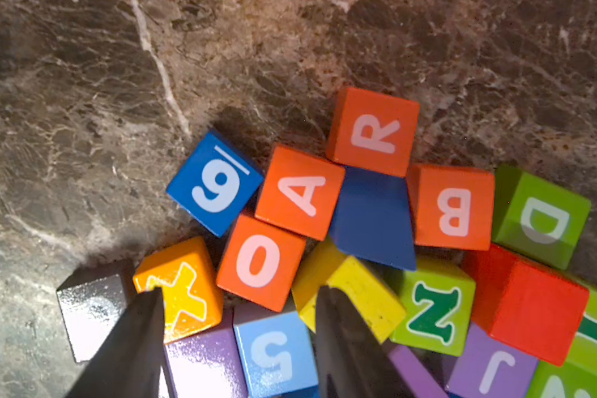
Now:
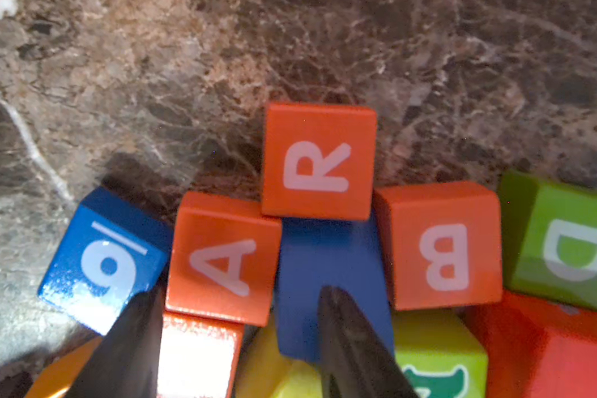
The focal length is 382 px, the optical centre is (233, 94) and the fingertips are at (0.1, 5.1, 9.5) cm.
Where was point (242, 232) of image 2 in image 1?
[317, 170]
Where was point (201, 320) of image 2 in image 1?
[279, 229]
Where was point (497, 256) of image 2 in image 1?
[489, 216]
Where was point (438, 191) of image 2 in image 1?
[453, 168]
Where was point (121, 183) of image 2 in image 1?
[227, 128]
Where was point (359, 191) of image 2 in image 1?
[401, 155]
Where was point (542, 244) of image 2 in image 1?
[521, 213]
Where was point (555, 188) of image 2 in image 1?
[533, 176]
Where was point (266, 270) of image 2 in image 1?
[329, 200]
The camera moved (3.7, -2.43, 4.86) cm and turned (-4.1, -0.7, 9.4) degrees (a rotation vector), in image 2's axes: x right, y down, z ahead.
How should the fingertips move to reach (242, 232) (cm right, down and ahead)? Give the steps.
Same point in image 1: (317, 170)
Lens distortion: small
Without the rotation = (317, 170) rotated by (4.1, 0.7, -9.4) degrees = (330, 127)
Parallax in y = 127 − 232 = -105 px
Pixels from centre = 127 − 94 = 33 px
Depth = (focal length × move down − pixels from centre × move ahead) / parallax = (382 × (-2.43) − 33 × 4.86) / (-105) = (-928.26 − 160.38) / (-105) = -1088.64 / (-105) = 10.4 cm
Right of the camera ≈ 0.3 cm
Down from the camera ≈ 3.5 cm
Offset = (right, down, depth) − fingertips = (0.3, 3.5, 10.4) − (0.1, 5.1, 9.5) = (0.2, -1.6, 0.9) cm
Would the fingertips close on that exact spot? maybe
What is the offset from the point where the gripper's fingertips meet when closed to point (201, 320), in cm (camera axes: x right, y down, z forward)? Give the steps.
Same point in image 1: (279, 229)
Lens distortion: small
Without the rotation = (279, 229) rotated by (4.1, 0.7, -9.4) degrees = (302, 190)
Parallax in y = 190 − 320 = -130 px
Pixels from centre = 190 − 94 = 96 px
Depth = (focal length × move down − pixels from centre × move ahead) / parallax = (382 × (-2.43) − 96 × 4.86) / (-130) = (-928.26 − 466.56) / (-130) = -1394.82 / (-130) = 10.7 cm
Right of the camera ≈ -0.9 cm
Down from the camera ≈ 5.8 cm
Offset = (right, down, depth) − fingertips = (-0.9, 5.8, 10.7) − (0.1, 5.1, 9.5) = (-1.0, 0.7, 1.2) cm
Would the fingertips close on that exact spot? maybe
